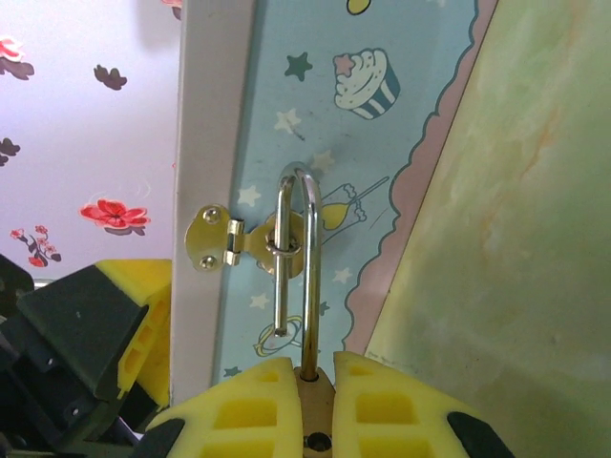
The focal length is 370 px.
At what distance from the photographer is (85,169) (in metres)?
0.62

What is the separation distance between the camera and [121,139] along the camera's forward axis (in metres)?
0.59

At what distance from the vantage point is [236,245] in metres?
0.11

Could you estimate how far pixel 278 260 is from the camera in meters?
0.11

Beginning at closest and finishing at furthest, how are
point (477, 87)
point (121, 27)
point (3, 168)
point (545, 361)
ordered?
point (545, 361) → point (477, 87) → point (121, 27) → point (3, 168)

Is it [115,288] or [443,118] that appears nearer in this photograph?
[443,118]

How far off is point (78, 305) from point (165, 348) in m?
0.05

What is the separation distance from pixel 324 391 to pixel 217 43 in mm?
81

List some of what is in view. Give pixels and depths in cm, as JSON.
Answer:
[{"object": "padlock", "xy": [307, 287], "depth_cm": 9.1}, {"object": "hasp", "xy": [230, 241], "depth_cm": 11.3}]

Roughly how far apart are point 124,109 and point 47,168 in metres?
0.18

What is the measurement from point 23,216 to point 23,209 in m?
0.02

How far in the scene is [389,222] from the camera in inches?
4.87

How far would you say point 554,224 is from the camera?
0.07 meters

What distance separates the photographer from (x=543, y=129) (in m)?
0.08

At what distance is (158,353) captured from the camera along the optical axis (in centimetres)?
18.6

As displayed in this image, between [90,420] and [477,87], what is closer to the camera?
[477,87]

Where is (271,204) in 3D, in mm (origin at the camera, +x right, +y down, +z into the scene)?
(-11, -7, 111)

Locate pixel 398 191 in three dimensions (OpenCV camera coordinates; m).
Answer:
(0.029, -0.012, 0.118)
